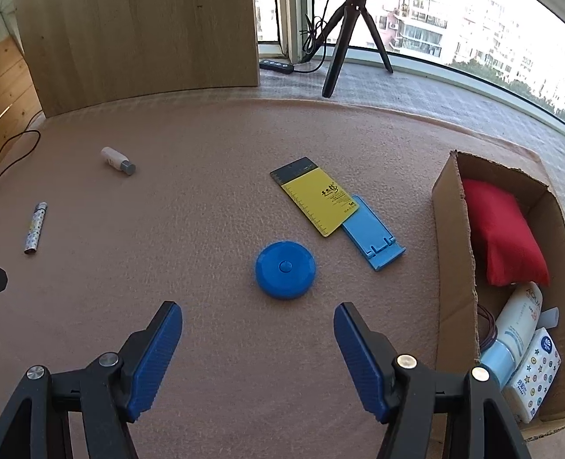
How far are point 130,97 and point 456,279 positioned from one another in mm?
580

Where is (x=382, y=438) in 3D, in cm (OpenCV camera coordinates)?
(8.2, 15.9, 15.3)

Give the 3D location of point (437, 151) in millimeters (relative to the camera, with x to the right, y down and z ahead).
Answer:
(212, -105, 317)

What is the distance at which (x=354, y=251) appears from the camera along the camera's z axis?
242 mm

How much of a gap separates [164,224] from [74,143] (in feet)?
1.000

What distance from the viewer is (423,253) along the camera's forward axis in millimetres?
238

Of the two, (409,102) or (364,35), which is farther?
(364,35)

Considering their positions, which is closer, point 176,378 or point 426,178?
point 176,378

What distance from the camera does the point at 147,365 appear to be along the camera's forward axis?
0.070 metres

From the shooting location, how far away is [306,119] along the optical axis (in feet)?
1.140

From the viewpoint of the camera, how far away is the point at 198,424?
0.162m

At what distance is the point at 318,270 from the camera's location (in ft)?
0.765

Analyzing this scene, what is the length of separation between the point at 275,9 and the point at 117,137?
1.253 feet

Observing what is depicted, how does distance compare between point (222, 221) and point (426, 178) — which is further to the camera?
point (426, 178)

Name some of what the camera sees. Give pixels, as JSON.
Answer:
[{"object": "tissue pack", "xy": [536, 375]}, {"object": "white tube", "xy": [516, 326]}, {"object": "red cushion", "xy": [505, 236]}]

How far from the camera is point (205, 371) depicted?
18.6 centimetres

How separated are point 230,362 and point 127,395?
146 mm

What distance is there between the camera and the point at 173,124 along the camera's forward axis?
1.173ft
